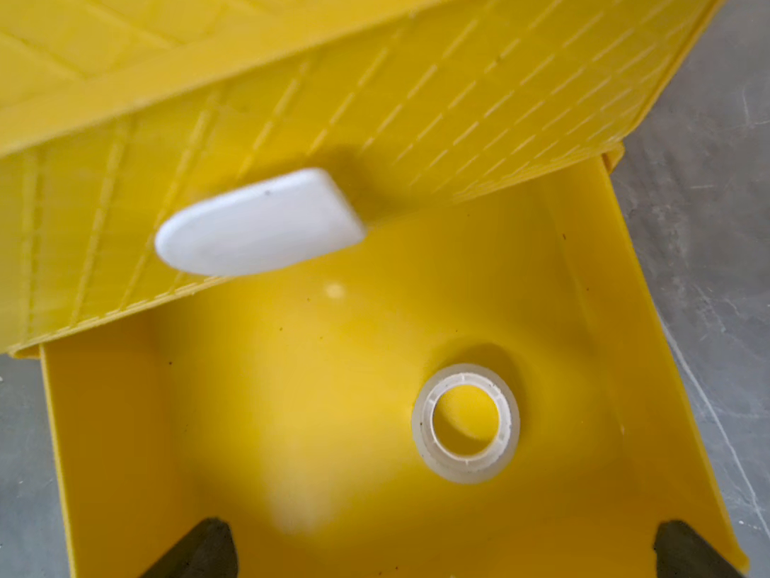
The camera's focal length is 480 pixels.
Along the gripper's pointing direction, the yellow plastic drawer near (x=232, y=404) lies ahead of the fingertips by 9.0 centimeters.
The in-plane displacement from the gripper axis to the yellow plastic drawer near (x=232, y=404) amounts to 8.4 centimeters to the left and 4.5 centimeters down.
